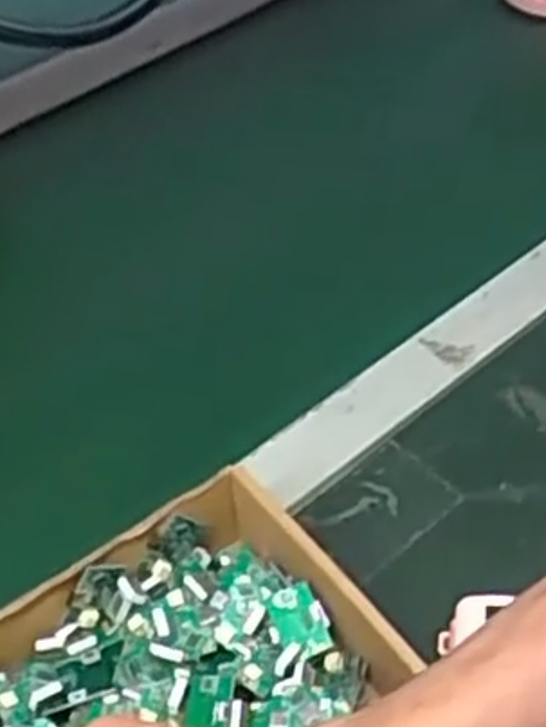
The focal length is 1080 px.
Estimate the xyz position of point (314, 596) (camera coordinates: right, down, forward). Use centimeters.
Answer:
(1.8, 9.9, 45.1)

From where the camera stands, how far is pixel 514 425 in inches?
21.57

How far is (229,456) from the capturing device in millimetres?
750

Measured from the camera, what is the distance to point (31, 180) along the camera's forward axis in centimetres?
71.4

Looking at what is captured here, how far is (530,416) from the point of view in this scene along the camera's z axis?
55.0 cm

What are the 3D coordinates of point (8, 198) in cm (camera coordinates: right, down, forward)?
(-16.6, -10.2, 71.5)

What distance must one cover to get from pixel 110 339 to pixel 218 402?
0.289ft

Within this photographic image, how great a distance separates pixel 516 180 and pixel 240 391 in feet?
0.80

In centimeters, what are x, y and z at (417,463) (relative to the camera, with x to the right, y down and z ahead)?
(7.2, 5.0, 53.4)

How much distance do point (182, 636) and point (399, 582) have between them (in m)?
0.10

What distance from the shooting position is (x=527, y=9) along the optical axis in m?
0.82

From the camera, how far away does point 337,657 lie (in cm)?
44.6

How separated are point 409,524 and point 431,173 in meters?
0.32

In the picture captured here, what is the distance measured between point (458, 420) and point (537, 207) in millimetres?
288

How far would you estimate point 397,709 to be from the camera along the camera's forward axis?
34.3 cm

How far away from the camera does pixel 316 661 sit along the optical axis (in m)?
0.44

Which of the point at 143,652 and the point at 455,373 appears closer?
the point at 143,652

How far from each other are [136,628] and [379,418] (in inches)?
7.02

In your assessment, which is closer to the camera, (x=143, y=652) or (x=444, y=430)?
(x=143, y=652)

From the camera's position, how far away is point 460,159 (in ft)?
2.46

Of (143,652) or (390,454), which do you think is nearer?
(143,652)
